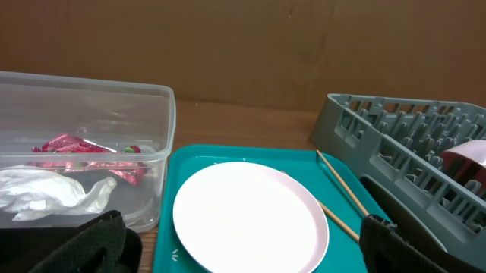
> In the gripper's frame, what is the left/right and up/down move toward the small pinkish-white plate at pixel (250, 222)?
right by 1 centimetre, down by 15 centimetres
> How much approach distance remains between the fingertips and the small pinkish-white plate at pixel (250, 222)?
about 15 centimetres
